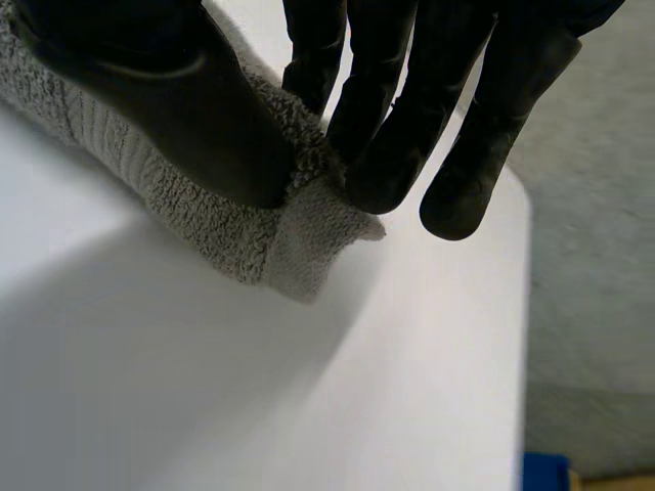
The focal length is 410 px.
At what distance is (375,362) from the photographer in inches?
8.52

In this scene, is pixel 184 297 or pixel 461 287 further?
pixel 461 287

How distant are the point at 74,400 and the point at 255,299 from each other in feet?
0.254

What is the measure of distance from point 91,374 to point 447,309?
0.217m

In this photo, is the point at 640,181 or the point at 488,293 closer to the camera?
the point at 488,293

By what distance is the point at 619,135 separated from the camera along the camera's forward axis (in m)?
0.525

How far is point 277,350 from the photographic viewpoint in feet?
0.589

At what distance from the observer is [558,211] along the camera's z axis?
0.599 m

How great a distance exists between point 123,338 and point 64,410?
2.7cm

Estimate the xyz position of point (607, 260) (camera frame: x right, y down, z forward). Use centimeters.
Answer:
(42.6, 2.7, 60.1)

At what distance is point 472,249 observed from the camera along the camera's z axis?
0.351 m

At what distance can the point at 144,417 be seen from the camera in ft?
0.448

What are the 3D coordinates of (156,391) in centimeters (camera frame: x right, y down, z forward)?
(-5.9, 5.3, 14.2)

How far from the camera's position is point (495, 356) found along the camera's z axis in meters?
0.295

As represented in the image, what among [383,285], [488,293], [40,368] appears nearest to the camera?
[40,368]

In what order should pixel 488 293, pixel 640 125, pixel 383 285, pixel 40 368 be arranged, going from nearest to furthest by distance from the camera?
pixel 40 368 < pixel 383 285 < pixel 488 293 < pixel 640 125

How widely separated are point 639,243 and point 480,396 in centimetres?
47.5

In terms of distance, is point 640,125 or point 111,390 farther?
point 640,125

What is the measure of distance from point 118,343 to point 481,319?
0.823ft

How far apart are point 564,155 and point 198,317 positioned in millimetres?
579

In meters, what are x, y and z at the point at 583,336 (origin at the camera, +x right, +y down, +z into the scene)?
(0.437, 0.158, 0.671)

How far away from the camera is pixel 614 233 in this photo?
57.9cm

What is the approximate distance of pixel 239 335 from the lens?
0.559 feet
